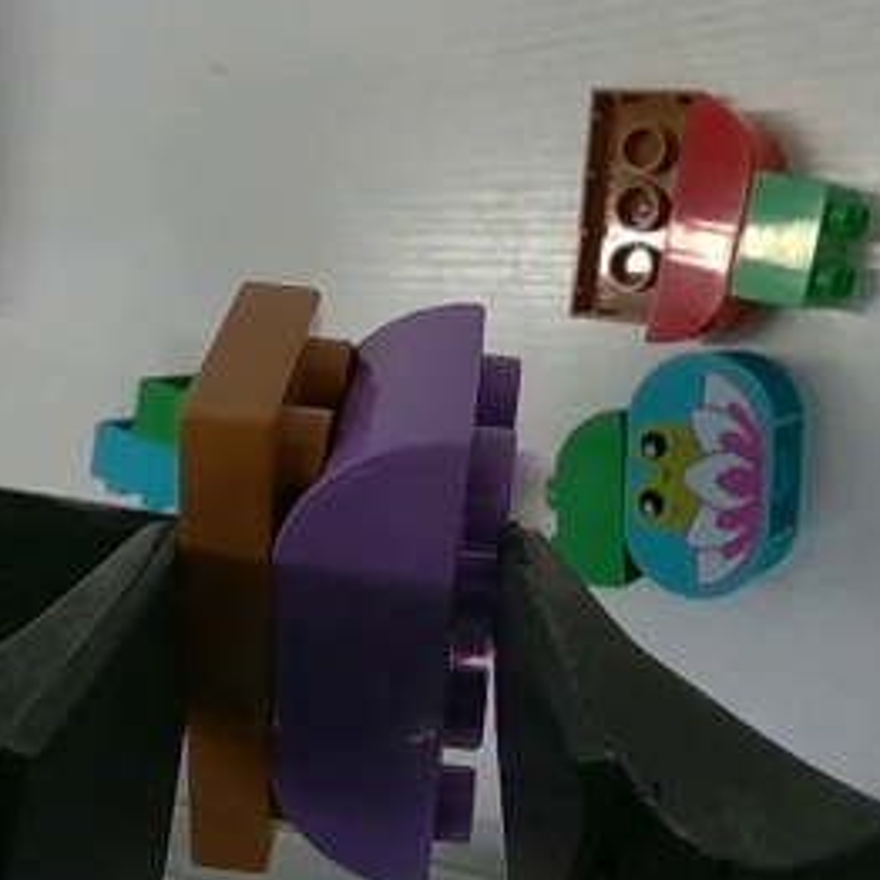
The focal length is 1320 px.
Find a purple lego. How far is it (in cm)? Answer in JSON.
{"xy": [387, 545], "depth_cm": 13.1}
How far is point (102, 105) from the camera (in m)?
0.473
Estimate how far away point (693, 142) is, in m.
0.329
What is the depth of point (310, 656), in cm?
13.9
